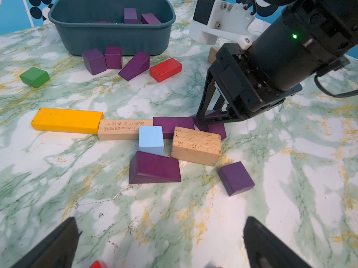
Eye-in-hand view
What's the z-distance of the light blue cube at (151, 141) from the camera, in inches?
8.2
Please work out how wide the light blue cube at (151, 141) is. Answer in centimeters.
3.0
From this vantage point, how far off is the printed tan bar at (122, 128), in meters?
0.234
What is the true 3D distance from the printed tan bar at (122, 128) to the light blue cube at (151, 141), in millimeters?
50
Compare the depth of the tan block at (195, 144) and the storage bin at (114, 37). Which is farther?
storage bin
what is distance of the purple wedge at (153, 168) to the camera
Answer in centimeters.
19.9
